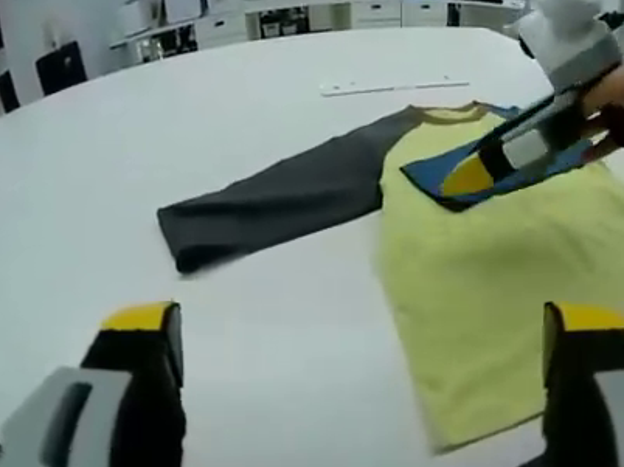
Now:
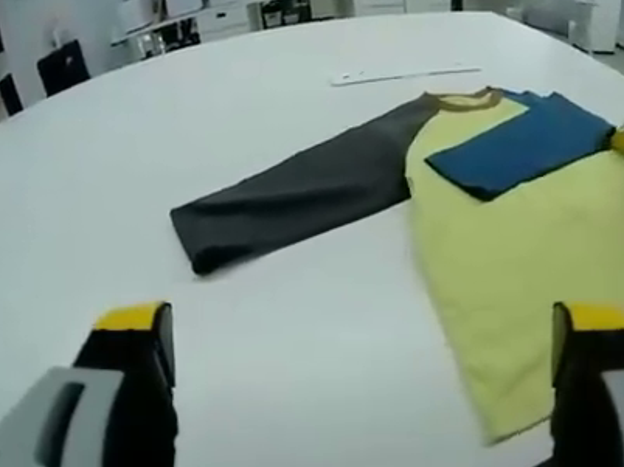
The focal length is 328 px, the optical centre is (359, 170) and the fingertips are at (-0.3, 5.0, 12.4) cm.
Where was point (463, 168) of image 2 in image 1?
[437, 178]
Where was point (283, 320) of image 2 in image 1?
[259, 319]
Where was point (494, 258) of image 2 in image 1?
[461, 267]
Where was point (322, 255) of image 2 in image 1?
[299, 257]
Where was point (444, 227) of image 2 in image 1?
[412, 236]
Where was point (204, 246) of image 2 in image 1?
[188, 245]
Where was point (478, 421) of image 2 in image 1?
[429, 429]
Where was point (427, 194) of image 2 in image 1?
[398, 203]
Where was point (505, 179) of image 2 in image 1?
[479, 190]
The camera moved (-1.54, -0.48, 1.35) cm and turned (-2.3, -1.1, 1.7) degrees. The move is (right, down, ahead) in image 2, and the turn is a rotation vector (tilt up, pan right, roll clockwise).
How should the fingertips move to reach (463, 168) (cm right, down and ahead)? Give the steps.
Match in image 1: (437, 178)
Lens distortion: too large to triangulate
Estimated depth ~ 34.4 cm
Right of the camera ~ 11.3 cm
Down from the camera ~ -0.2 cm
From the fingertips = (right, down, depth) - fingertips = (11.3, -0.2, 34.4) - (-0.3, 5.0, 12.4) = (11.6, -5.2, 22.0) cm
Between the fingers? no
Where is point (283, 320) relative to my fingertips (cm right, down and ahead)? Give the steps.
Match in image 1: (259, 319)
Lens distortion: too large to triangulate
Estimated depth ~ 22.4 cm
Right of the camera ~ -5.8 cm
Down from the camera ~ 11.3 cm
From the fingertips = (right, down, depth) - fingertips = (-5.8, 11.3, 22.4) - (-0.3, 5.0, 12.4) = (-5.5, 6.3, 10.0) cm
Between the fingers? no
